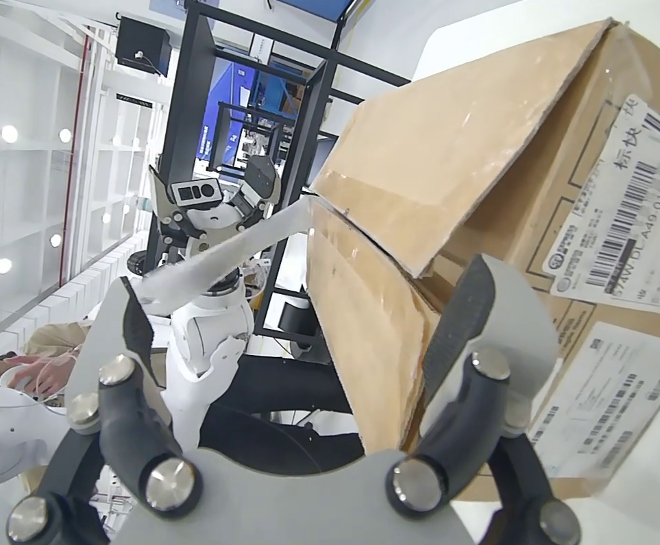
Next: the spot at pixel (600, 197) or the spot at pixel (99, 402), which is closer to the camera? -> the spot at pixel (99, 402)
Next: the spot at pixel (329, 38) or the spot at pixel (578, 195), which is closer to the camera? -> the spot at pixel (578, 195)
Next: the spot at pixel (456, 402) or the spot at pixel (353, 177), which is closer to the camera? -> the spot at pixel (456, 402)
Is the spot at pixel (421, 203) less than 70 mm from the camera? Write 1 for yes and 0 for no. -> 0
How far are the spot at pixel (578, 195) and the spot at pixel (99, 402) from each other, in mm? -> 173 mm
What distance is there between the spot at pixel (329, 38) and the spot at pixel (456, 402), in mm? -> 4171 mm
